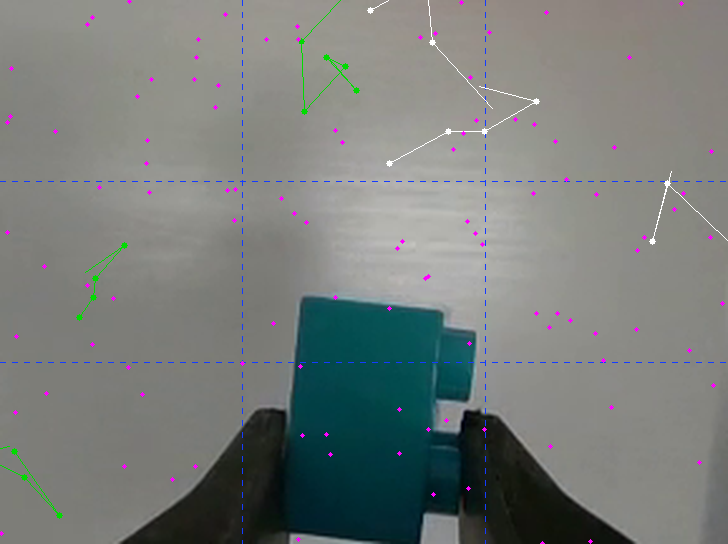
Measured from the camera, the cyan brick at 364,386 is five inches away.
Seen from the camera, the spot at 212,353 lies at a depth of twelve inches.
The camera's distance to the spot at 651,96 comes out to twelve inches.
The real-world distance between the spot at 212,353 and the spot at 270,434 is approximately seven inches.
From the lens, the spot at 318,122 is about twelve inches away.
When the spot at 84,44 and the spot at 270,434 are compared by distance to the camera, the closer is the spot at 270,434.
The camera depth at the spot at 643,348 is thirteen inches.
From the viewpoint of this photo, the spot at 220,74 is twelve inches away.
